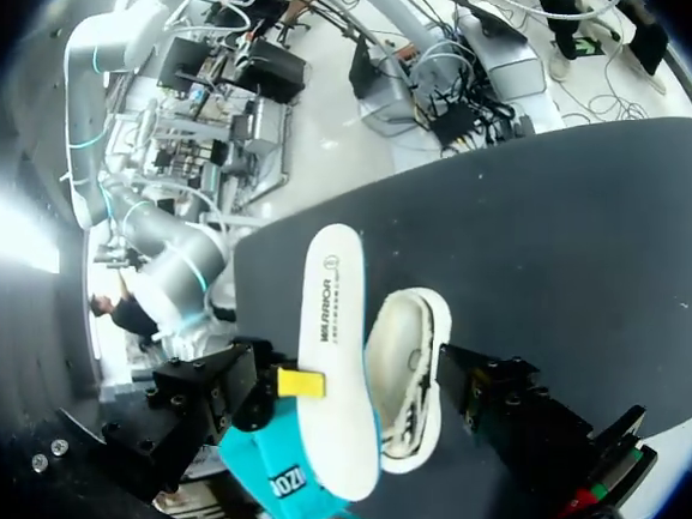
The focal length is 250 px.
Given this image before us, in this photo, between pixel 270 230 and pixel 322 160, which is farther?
pixel 322 160

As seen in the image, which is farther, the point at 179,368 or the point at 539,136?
the point at 539,136

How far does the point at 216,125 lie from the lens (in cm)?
173.2

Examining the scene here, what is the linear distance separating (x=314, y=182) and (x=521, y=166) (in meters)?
1.51

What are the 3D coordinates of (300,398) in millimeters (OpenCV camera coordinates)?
(-41, 125, 201)

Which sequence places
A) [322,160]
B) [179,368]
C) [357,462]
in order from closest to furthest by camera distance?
[179,368]
[357,462]
[322,160]

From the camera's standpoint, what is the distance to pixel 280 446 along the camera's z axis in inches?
11.93

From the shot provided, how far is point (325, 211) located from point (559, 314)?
14.85 inches

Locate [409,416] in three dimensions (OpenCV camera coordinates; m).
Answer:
(0.063, 0.154, 0.208)

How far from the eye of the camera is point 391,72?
0.82 m

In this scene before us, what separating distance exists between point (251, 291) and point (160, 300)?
33.4 cm

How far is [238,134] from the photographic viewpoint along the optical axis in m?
1.62

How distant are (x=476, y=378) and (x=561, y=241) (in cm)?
21.9

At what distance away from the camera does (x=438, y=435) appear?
264 millimetres

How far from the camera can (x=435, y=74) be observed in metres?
0.78

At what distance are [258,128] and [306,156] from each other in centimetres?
46.3

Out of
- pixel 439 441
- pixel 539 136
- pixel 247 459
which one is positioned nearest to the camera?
pixel 539 136

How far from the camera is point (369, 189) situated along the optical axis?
36.4 cm

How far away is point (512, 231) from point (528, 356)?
0.445 ft

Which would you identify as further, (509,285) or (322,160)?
(322,160)

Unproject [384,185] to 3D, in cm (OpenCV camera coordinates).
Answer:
(5.4, -10.5, 34.6)

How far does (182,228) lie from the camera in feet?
1.18

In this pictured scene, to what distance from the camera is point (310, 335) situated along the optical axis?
8.23 inches
